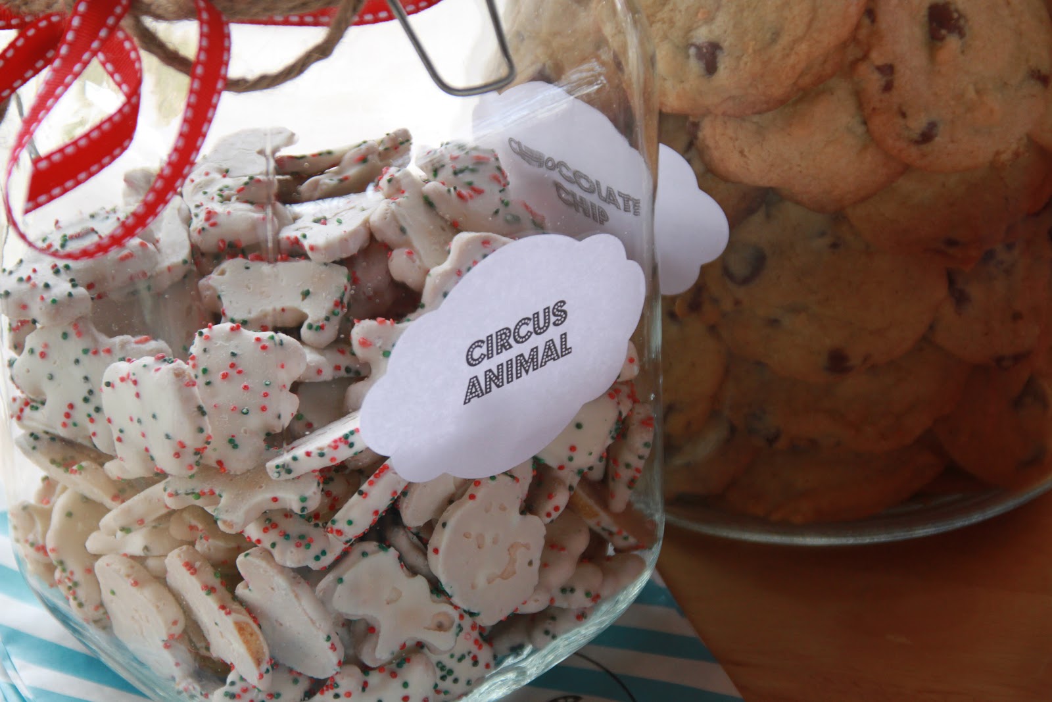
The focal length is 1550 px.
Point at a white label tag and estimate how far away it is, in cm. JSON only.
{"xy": [506, 358], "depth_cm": 36.8}
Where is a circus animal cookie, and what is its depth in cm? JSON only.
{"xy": [71, 375], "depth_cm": 36.7}
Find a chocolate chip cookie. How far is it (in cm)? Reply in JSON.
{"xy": [846, 403], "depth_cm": 47.7}
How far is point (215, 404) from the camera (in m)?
0.349
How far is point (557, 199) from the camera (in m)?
0.409
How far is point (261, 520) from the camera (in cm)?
36.2
